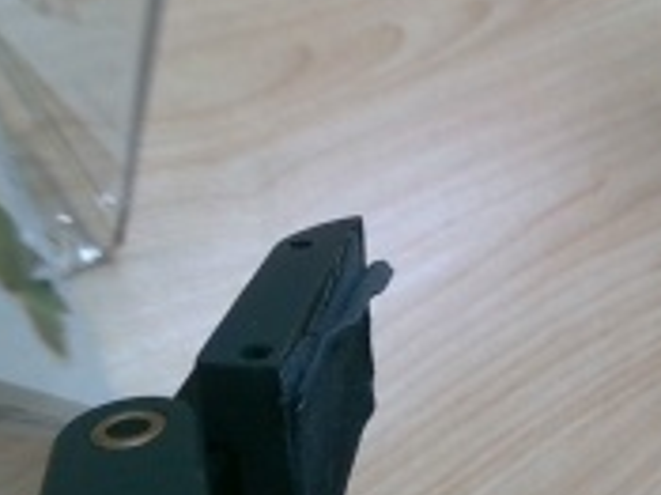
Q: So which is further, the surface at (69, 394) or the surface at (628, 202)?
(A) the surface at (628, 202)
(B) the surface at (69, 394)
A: (A) the surface at (628, 202)
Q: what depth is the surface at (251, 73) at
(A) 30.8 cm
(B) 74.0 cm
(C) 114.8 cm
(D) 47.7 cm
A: (A) 30.8 cm
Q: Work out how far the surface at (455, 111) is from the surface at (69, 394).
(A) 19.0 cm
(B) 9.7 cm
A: (A) 19.0 cm
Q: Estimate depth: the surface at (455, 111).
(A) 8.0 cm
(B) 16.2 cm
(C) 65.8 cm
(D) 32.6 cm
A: (D) 32.6 cm
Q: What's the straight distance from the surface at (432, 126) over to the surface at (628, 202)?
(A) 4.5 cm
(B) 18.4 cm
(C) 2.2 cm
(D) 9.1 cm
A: (D) 9.1 cm
